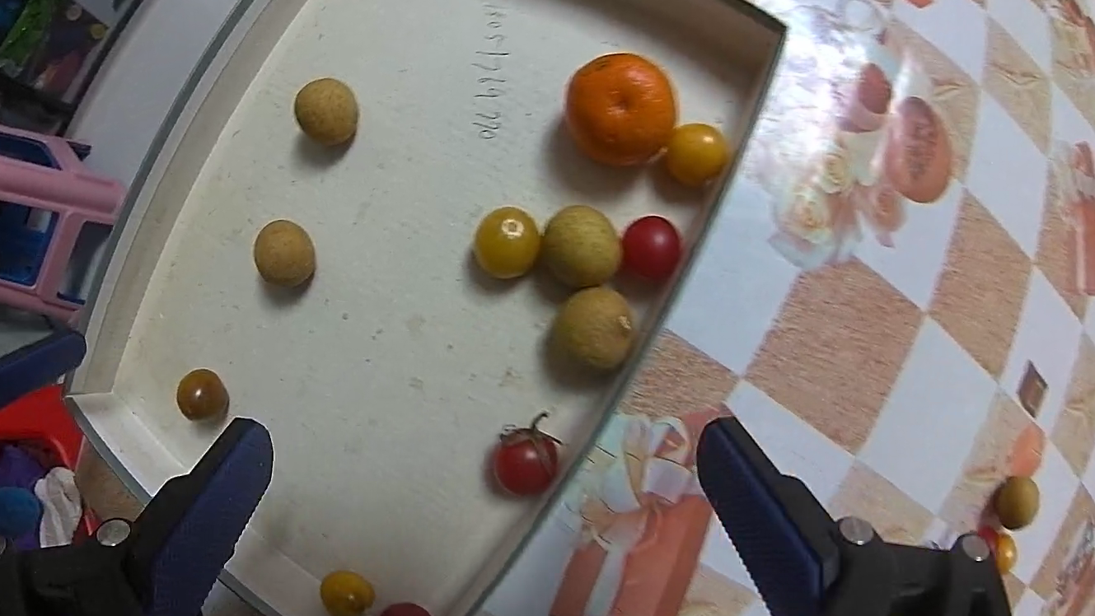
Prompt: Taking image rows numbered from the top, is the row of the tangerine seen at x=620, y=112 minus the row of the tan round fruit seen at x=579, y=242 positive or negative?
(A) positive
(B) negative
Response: B

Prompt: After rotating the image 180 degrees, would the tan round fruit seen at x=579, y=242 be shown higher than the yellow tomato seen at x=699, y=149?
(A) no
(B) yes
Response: B

